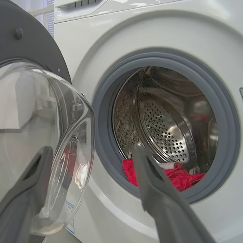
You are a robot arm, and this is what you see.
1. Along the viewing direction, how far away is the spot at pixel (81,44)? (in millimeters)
Estimated at 511 millimeters.
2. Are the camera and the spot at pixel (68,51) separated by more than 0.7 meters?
No
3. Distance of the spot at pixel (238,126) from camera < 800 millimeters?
Yes
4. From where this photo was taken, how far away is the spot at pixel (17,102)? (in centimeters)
Somewhere near 26.3 centimeters.
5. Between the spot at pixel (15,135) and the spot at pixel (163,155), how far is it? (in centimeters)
I'd say 69.5 centimeters.
